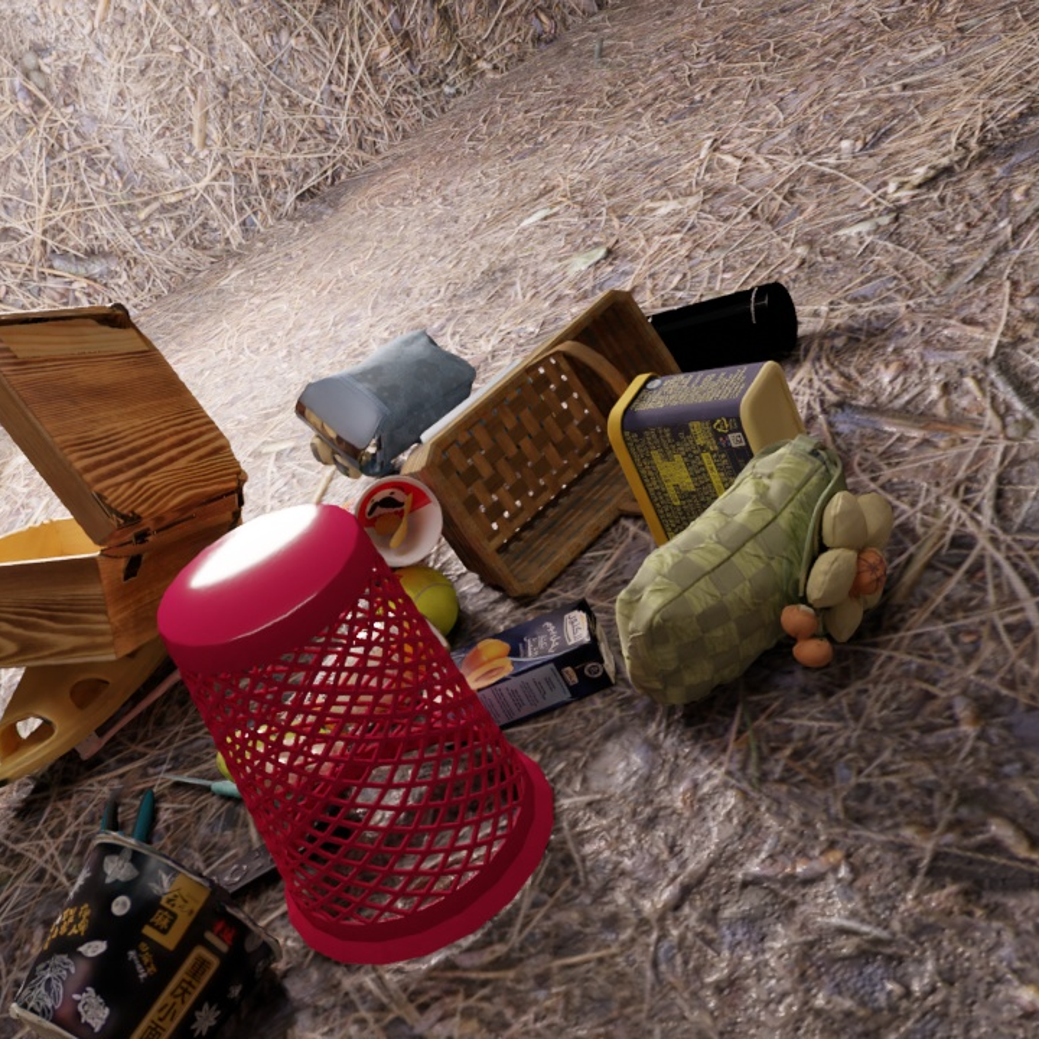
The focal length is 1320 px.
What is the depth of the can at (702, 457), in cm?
92.6
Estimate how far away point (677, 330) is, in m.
1.211
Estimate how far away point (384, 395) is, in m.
1.358
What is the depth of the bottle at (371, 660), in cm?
99.6
